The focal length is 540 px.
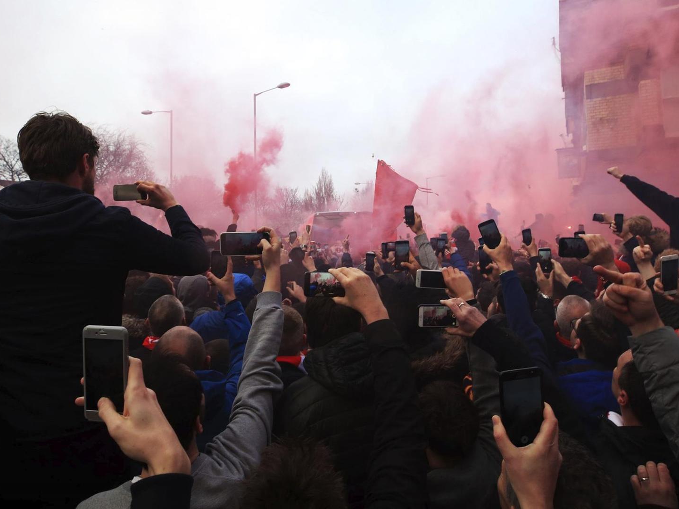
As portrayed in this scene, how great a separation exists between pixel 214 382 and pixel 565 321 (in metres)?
2.47

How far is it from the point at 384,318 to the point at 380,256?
634cm

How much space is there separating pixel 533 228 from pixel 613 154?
481 cm

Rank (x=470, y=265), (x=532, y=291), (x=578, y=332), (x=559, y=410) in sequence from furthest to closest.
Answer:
(x=470, y=265)
(x=532, y=291)
(x=578, y=332)
(x=559, y=410)

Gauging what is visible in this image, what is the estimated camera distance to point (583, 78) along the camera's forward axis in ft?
69.4

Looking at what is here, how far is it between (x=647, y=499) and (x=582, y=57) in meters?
21.5

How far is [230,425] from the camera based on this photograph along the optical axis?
6.03 ft

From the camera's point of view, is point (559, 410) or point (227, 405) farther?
point (227, 405)

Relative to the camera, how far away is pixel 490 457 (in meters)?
2.04

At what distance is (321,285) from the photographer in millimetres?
2205

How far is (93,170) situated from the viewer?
6.94ft

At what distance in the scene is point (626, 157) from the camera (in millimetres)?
18653

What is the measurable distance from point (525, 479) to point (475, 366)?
44.1 inches

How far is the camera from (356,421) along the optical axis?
219 centimetres

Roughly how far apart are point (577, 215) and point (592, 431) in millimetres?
21196

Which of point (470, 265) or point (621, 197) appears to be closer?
point (470, 265)

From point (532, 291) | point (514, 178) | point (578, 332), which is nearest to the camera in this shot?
point (578, 332)

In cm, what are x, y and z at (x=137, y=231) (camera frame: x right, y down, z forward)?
(-70, -8, 188)

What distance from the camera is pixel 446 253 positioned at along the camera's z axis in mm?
8958

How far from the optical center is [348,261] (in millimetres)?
9820

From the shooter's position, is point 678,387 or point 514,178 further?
point 514,178

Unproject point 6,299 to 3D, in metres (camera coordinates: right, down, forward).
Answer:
(-1.11, 0.15, 1.79)

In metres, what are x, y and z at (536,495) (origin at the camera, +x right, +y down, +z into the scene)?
(0.43, 0.53, 1.18)
